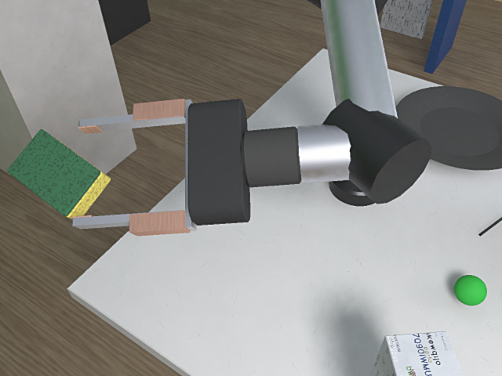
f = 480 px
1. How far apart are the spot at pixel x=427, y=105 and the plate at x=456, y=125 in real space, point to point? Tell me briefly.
Around 0.076 m, point to point.
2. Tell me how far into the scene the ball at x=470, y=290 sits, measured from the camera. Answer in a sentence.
It's 0.656 m away.
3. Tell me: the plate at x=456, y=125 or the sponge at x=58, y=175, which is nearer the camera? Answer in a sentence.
The sponge is nearer.
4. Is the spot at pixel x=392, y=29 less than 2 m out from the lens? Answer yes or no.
No.
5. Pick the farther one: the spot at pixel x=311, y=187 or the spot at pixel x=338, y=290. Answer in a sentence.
The spot at pixel x=311, y=187 is farther.
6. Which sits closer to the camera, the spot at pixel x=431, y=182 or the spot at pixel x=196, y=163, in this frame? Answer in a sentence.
The spot at pixel x=196, y=163 is the nearer one.
